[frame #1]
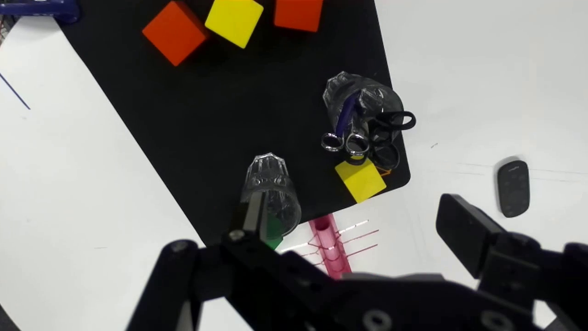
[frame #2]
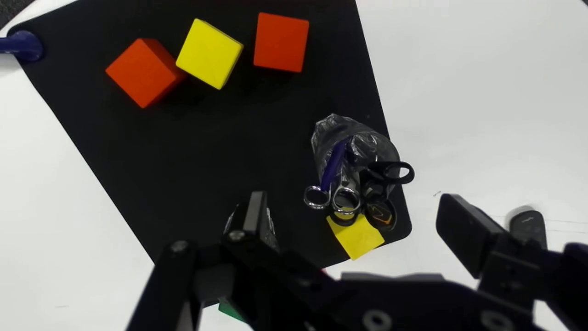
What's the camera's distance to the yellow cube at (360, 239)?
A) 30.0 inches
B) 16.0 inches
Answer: B) 16.0 inches
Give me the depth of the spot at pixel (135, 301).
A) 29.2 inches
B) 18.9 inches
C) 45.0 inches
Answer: B) 18.9 inches
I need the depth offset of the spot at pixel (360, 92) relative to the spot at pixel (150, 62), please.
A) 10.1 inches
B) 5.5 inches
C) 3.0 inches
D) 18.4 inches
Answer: C) 3.0 inches
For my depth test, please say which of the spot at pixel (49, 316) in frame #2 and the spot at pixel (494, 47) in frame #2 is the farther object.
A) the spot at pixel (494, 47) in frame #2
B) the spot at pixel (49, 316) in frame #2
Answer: B) the spot at pixel (49, 316) in frame #2
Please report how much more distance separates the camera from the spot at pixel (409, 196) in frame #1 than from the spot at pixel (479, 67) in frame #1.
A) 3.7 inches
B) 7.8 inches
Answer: A) 3.7 inches
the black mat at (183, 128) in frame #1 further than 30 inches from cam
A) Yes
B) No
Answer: B) No
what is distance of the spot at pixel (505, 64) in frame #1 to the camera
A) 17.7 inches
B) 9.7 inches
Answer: A) 17.7 inches
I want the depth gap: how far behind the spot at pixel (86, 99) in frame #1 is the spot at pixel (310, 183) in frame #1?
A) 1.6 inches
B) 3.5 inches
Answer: B) 3.5 inches
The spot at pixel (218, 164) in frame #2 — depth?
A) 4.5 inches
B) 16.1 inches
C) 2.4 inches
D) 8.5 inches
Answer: B) 16.1 inches
